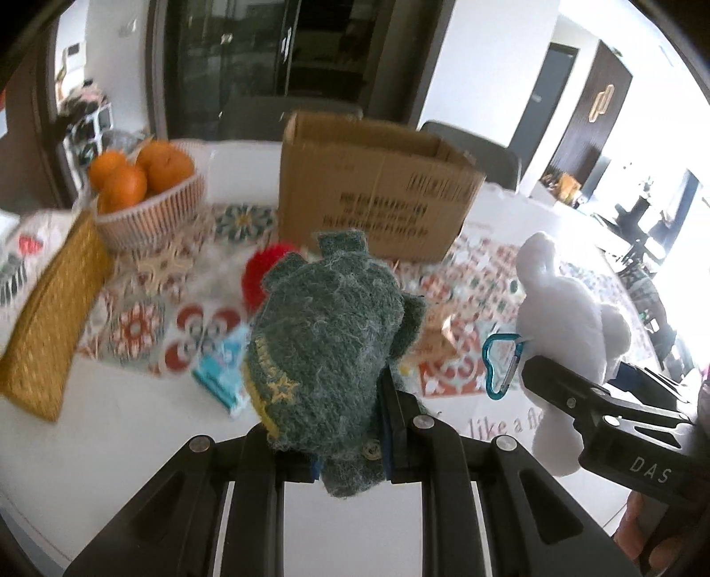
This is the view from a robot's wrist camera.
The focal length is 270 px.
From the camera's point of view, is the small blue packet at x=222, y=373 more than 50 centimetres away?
Nope
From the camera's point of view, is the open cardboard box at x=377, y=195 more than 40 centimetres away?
Nope
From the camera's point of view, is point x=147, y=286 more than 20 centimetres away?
Yep
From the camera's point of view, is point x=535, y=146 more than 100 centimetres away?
Yep
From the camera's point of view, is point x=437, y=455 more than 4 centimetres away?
Yep
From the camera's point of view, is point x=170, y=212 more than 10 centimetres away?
Yep
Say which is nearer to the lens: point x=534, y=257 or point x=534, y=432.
point x=534, y=257
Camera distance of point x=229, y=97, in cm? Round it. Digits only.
110
